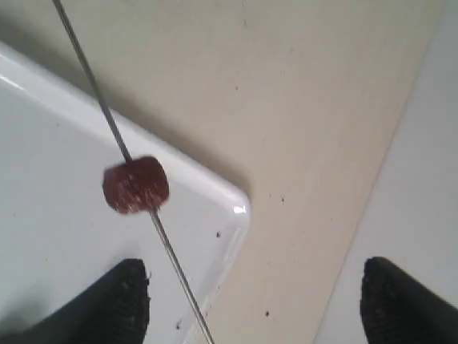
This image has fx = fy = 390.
Input: If the gripper was sweeping rightward in the camera view to line up with the metal skewer seen at (105, 108) and stopped now, which describes its error, stopped short or overshot?
Output: overshot
Input: If the left and right halves of the photo were swapped, would the metal skewer seen at (105, 108) end up in the right half?
Output: yes
